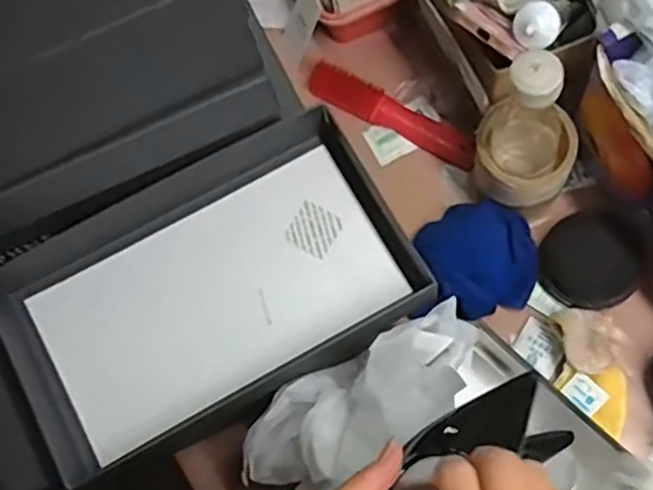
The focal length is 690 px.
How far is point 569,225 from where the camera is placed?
2.059 feet

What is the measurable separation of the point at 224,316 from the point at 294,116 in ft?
0.562

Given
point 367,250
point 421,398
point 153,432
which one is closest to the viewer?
point 421,398

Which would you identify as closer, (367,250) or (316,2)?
(367,250)

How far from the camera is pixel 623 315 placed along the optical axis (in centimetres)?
60.2

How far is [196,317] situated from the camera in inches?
22.68

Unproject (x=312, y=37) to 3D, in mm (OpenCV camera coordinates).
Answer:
(-9, -208, 753)

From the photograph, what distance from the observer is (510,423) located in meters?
0.408

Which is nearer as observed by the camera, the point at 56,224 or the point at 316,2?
the point at 56,224

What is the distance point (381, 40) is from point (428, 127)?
124 millimetres

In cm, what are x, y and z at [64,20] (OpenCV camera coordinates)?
(-14.4, -12.3, 43.8)

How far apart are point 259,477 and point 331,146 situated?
283mm

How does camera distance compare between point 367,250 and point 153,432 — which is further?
point 367,250

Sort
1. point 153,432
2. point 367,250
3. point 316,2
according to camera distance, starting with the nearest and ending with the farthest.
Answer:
point 153,432
point 367,250
point 316,2

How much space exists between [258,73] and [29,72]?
152 millimetres

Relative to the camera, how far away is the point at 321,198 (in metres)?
0.602

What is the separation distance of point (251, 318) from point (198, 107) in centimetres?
16.4

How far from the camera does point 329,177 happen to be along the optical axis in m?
0.607

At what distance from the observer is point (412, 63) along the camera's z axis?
77.0 centimetres

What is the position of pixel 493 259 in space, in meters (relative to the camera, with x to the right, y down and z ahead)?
(0.156, 0.014, 0.634)

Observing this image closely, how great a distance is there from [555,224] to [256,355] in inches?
12.21

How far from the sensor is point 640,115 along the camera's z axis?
53.3 centimetres

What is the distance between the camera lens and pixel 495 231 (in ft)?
2.089
